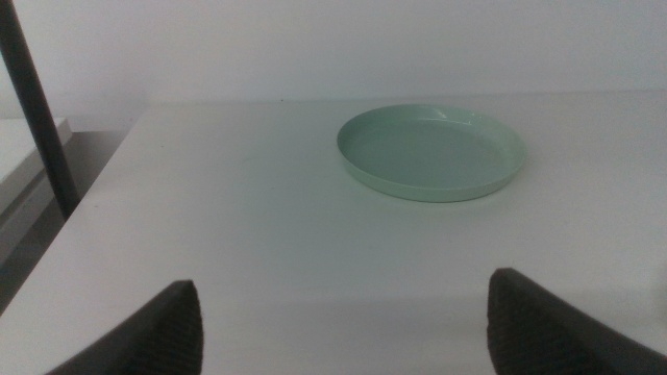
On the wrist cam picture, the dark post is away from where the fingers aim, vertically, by 3.1 centimeters up.
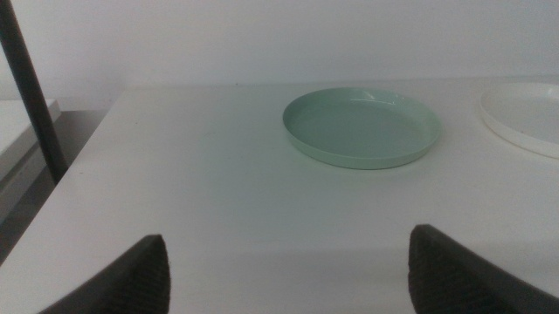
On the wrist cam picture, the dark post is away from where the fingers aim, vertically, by 3.7 centimeters up.
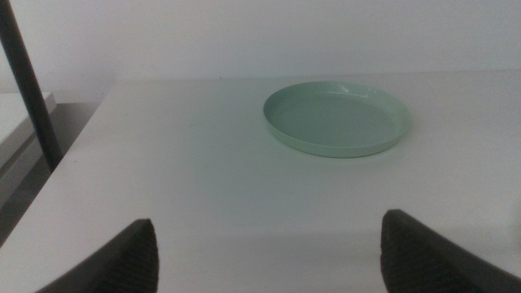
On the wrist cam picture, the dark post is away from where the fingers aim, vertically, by 3.6 centimeters up.
